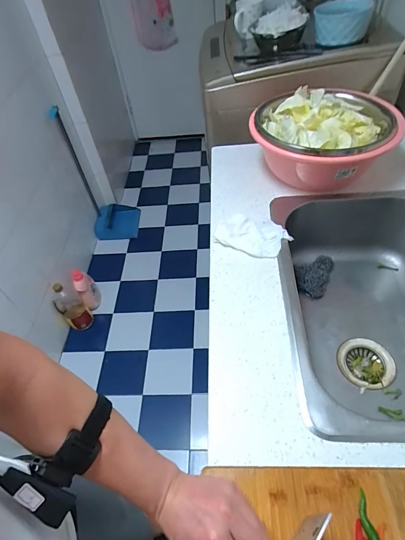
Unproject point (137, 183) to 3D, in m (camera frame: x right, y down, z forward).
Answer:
(-0.478, -0.632, 2.391)

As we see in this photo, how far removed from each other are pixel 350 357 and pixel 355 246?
28.3cm

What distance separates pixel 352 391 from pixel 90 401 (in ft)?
1.69

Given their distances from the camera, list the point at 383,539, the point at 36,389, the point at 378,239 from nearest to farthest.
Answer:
the point at 36,389, the point at 383,539, the point at 378,239

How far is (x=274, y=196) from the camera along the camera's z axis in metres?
0.77

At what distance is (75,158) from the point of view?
70.59 inches

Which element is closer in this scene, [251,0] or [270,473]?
[270,473]

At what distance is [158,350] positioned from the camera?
147.0 centimetres

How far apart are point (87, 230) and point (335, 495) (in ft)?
6.16

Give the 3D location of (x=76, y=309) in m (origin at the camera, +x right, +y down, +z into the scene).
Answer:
(-0.601, 0.189, 1.523)

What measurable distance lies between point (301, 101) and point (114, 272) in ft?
4.61

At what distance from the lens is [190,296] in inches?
65.06

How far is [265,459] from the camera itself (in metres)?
0.41

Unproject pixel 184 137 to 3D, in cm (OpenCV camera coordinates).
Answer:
(-15.1, -110.0, 273.6)

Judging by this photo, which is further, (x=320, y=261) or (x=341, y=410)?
(x=320, y=261)

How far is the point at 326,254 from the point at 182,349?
0.85m

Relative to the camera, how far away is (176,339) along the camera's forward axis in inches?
58.81

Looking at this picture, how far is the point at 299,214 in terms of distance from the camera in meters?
0.74

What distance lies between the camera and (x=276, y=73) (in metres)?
0.94

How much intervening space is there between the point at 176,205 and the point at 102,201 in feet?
1.55

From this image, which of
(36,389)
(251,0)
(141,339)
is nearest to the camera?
(36,389)

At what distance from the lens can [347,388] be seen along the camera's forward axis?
0.63 metres

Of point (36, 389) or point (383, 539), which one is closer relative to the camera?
point (36, 389)
